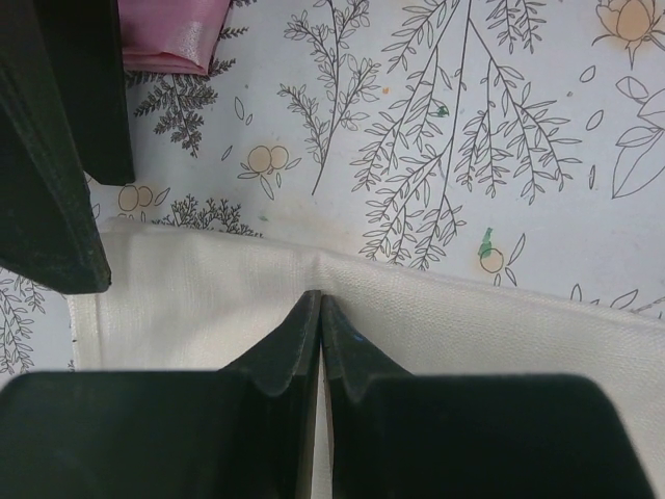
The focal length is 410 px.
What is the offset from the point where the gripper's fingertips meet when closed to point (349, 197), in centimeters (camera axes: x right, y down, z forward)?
(1.1, -3.9, 0.3)

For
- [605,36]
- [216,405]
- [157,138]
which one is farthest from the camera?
[157,138]

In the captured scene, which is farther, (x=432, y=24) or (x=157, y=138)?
(x=157, y=138)

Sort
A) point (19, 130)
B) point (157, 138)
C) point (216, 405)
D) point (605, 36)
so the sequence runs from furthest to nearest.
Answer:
1. point (157, 138)
2. point (605, 36)
3. point (19, 130)
4. point (216, 405)

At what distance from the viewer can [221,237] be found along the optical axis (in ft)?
0.530

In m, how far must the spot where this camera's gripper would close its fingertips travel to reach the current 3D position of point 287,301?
0.014

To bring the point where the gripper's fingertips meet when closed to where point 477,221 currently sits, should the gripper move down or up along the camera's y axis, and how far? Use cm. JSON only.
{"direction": "up", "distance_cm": 2.9}

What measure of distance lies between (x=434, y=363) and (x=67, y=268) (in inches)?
4.75

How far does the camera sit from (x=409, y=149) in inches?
5.81

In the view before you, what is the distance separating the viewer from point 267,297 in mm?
157

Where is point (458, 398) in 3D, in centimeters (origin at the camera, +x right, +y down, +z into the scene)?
(1.1, 1.2, 3.2)

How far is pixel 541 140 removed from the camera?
0.455 ft

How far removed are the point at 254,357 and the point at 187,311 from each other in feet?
0.292

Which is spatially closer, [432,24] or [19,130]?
[19,130]

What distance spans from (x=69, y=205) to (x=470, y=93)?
0.424ft

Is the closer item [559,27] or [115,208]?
[559,27]

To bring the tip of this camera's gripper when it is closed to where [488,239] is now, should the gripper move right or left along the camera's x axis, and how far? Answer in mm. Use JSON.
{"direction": "right", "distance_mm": 59}

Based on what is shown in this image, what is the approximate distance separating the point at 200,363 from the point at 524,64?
0.542 feet

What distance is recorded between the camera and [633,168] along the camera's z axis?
0.134 metres

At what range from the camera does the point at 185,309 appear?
0.543 feet

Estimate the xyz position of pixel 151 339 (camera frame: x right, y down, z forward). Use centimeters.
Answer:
(-7.1, 3.5, 16.7)

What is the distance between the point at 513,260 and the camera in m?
0.142

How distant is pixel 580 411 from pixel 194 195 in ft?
0.509

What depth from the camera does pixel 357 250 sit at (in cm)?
15.2

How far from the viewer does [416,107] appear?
0.147 meters

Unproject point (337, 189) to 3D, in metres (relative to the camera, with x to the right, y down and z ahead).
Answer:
(0.005, -0.024, 0.153)

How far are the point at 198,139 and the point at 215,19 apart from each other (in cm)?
4.5
